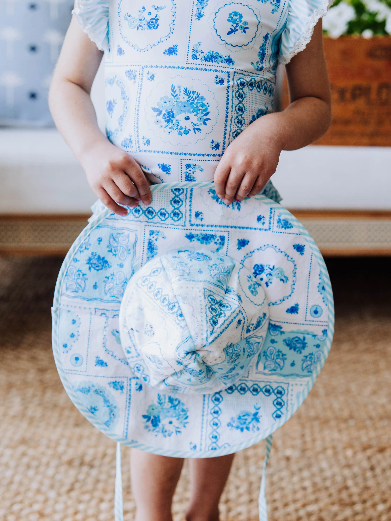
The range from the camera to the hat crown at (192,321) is 28.8 inches.
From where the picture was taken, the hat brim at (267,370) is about 31.8 inches away.
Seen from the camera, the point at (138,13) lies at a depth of 30.7 inches.
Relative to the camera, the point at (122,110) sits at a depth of 31.8 inches.
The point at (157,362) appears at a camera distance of 29.5 inches.
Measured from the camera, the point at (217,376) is 30.3 inches away.
